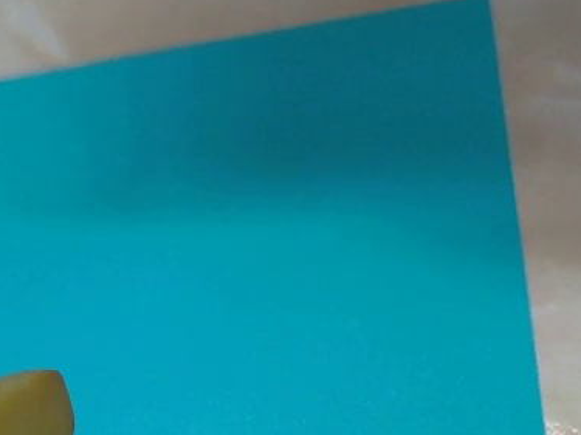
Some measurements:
The z-distance from the camera to the point at column 169, row 287 is 0.143 meters.
The range from the camera to the paper located at column 214, row 290 is 0.140 meters.
The camera is separated from the point at column 530, row 352 by 0.126 meters.
Comparing the point at column 59, row 263 with the point at column 502, row 109, the nearer to the camera is the point at column 502, row 109.
The paper located at column 214, row 290 and the point at column 398, row 127 sit about 0.055 meters from each other.
When the point at column 398, row 127 and the point at column 234, row 373 are compared by distance to the camera, the closer is the point at column 398, row 127.
The point at column 234, row 373 lies at a distance from the point at column 169, row 287 of about 0.025 meters.
